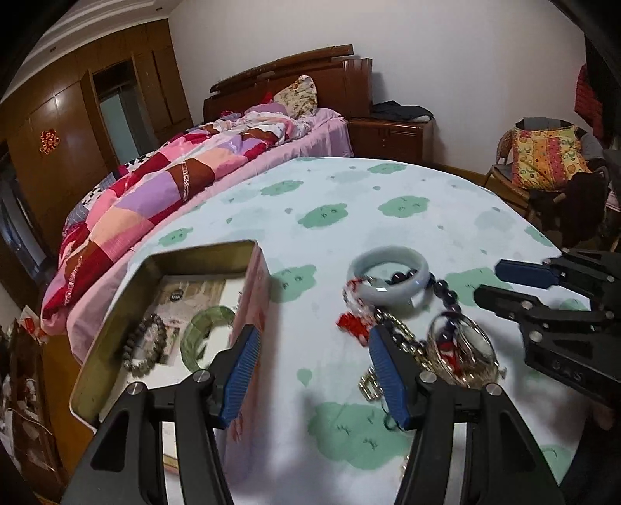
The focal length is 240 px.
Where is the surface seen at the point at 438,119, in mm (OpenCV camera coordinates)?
(946, -1117, 1366)

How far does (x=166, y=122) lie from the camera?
2.41m

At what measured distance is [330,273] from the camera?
237 millimetres

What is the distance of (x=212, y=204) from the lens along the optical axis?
0.39 metres

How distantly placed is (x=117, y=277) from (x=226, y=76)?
106.17 inches

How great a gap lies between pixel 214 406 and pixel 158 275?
0.25 m

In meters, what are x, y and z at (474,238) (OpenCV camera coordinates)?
(0.187, -0.034, 0.229)

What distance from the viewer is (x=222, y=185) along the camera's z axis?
0.92 m

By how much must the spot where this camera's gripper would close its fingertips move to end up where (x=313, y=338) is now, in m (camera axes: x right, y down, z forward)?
(0.000, 0.022, 0.056)

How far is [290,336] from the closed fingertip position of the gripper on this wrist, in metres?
0.07

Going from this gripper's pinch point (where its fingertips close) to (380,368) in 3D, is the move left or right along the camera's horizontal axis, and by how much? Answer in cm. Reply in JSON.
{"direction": "right", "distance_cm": 3.1}

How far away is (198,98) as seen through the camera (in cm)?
243.2

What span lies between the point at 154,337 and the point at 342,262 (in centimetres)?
21.4

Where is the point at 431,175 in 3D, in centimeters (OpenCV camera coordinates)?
(19.7, -15.5, 34.4)

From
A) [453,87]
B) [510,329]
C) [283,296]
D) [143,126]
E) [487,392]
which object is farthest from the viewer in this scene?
[143,126]

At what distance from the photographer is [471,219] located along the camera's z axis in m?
0.25

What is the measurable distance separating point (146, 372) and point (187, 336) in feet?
0.20

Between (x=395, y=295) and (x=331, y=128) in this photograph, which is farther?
(x=331, y=128)

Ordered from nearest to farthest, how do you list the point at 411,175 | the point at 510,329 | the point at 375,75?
1. the point at 510,329
2. the point at 411,175
3. the point at 375,75

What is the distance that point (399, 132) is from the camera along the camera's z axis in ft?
4.23

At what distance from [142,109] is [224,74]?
1.25 meters

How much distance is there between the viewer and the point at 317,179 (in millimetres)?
387

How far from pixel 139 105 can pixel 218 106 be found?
131.5 cm

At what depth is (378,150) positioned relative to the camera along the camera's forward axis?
146.2cm

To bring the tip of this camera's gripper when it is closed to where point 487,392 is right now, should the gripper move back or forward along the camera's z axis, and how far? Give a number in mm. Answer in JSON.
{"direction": "back", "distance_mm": 70}

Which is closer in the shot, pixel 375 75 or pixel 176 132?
pixel 375 75
